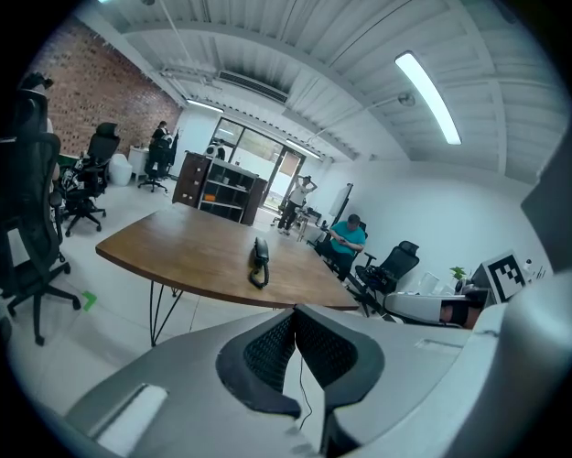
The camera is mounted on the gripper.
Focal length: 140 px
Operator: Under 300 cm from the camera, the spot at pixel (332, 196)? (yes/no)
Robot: no
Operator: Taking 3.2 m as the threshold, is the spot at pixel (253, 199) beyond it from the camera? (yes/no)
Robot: no
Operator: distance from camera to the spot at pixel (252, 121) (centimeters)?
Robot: About 365.1 cm from the camera.
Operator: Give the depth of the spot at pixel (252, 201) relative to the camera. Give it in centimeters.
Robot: Estimated at 220.9 cm.
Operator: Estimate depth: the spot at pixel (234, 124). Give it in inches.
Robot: It's roughly 154.3 in from the lens.
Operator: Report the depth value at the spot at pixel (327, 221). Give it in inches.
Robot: It's roughly 145.9 in from the lens.
